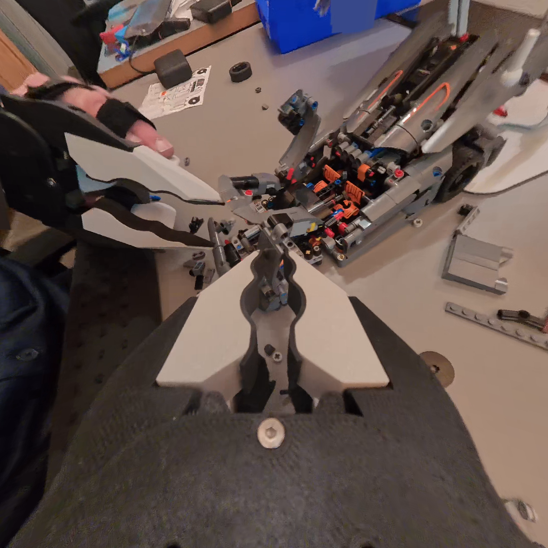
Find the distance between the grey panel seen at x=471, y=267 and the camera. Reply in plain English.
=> I'd say 18.4 cm.
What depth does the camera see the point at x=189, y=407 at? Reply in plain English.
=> Maybe 5.8 cm.
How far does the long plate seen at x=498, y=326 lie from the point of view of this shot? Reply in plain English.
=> The camera is 16.6 cm from the long plate seen at x=498, y=326.
